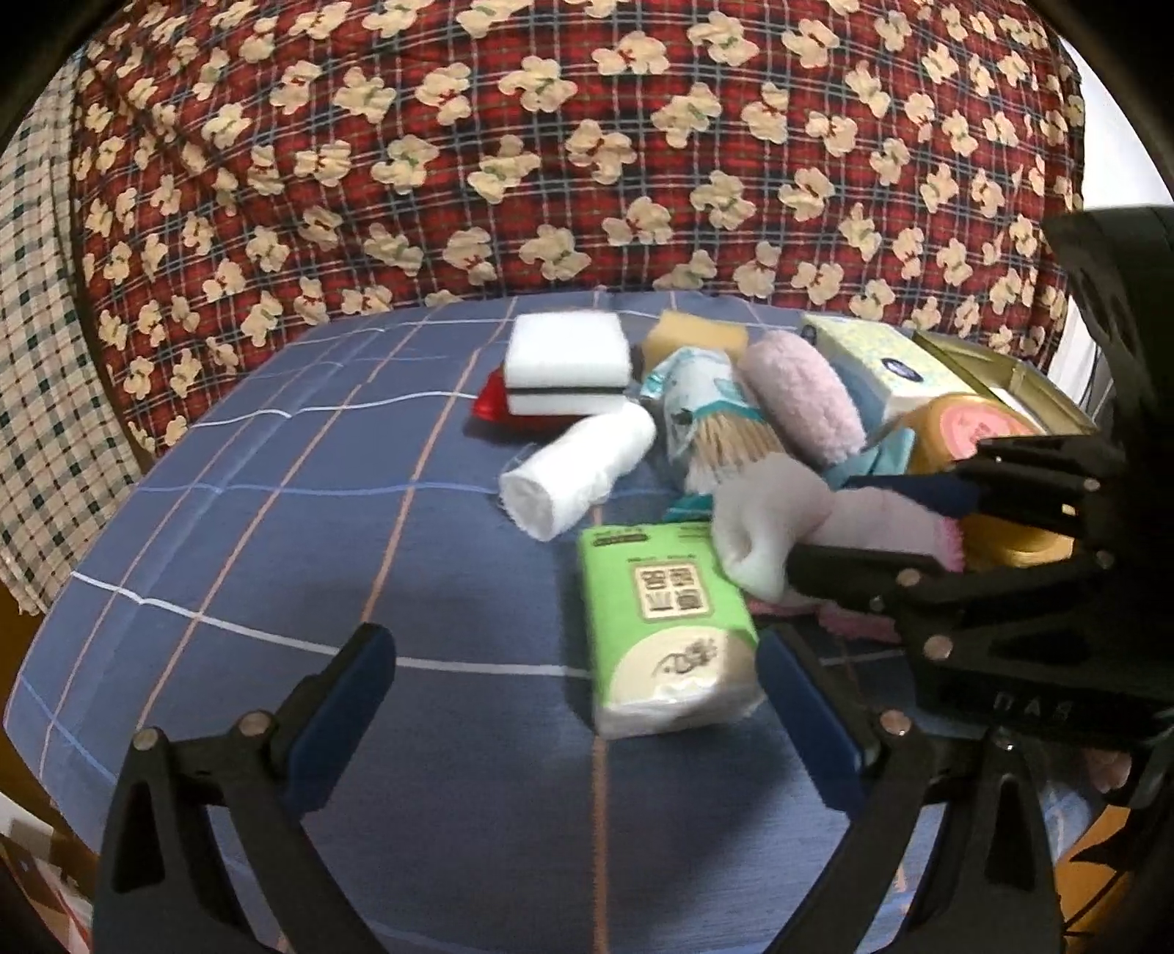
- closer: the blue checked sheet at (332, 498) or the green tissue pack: green tissue pack
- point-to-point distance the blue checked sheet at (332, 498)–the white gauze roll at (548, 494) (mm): 122
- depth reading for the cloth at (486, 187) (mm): 380
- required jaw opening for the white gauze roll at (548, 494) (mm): 31
